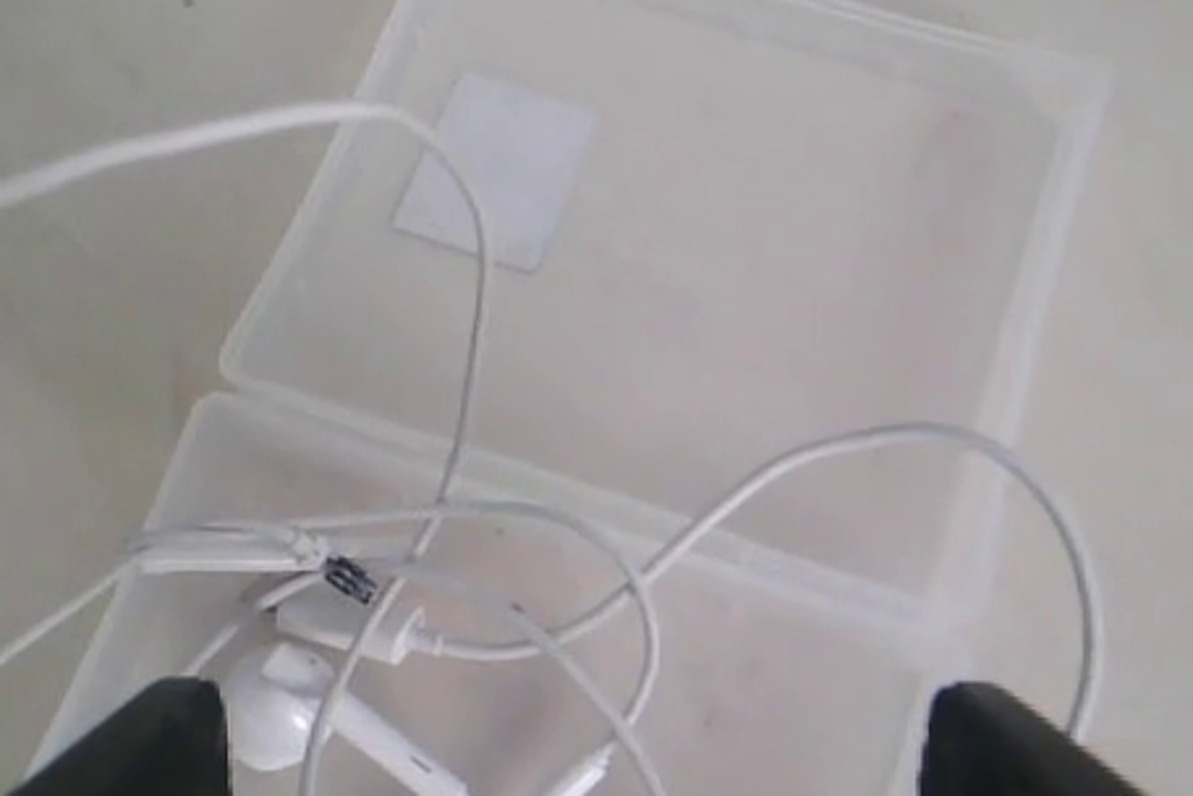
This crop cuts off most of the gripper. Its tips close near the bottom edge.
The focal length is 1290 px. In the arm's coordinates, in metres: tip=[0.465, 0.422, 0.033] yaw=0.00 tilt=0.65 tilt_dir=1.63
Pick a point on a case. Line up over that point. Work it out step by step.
Case: at (786, 231)
Where the gripper would land: (592, 786)
Error right in the image ~ 0.030 m
Error up in the image ~ 0.087 m
Image right, in the arm's axes = (cos(yaw), sin(yaw)) = (cos(0.00), sin(0.00)) = (1.000, 0.000)
Image up, in the arm's axes = (-sin(yaw), cos(yaw)) = (0.000, 1.000)
Move = error right * image right + error up * image up = 0.030 * (1.000, 0.000) + 0.087 * (0.000, 1.000) = (0.030, 0.087) m
New position = tip + move = (0.465, 0.422) + (0.030, 0.087) = (0.495, 0.509) m
Distance to move = sqrt(0.030**2 + 0.087**2) = 0.092 m
Lined up before moving (within 0.02 m)? 0.092 >= 0.02, so no
